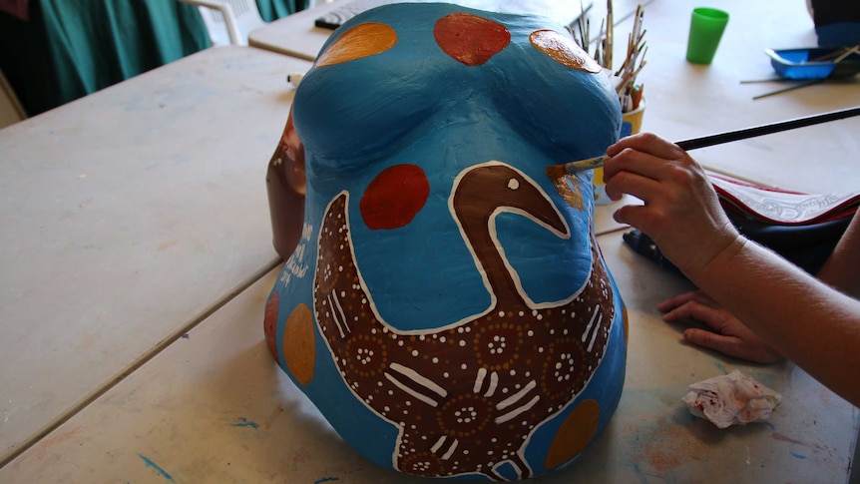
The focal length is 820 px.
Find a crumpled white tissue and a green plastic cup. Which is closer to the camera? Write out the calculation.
Crumpled white tissue: at (731, 400), depth ≈ 72.7 cm
Green plastic cup: at (704, 34), depth ≈ 132.7 cm
Compare the depths: 72.7 < 132.7
Answer: crumpled white tissue
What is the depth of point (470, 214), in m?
0.607
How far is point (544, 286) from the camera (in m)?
0.608
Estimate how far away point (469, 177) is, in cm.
61.3
